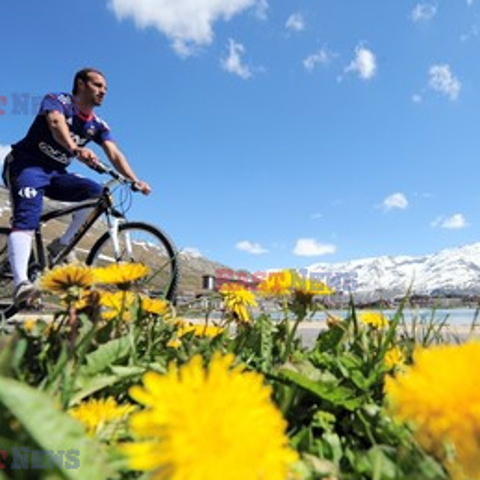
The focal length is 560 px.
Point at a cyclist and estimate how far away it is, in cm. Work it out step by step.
Position in the image: (50, 173)
Opposite edges: (15, 304), (95, 69)
Apparent size = sqrt((95 - 15)^2 + (304 - 69)^2) = 248 px
True size: about 161.2 cm
Distance from the camera = focal length * true size / apparent size = 560 * 161.2 / 248 = 364.0 cm
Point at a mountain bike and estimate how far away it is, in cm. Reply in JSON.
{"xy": [102, 252], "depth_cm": 478.2}
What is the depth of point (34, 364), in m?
1.29
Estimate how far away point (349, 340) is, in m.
1.64
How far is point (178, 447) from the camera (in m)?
0.91
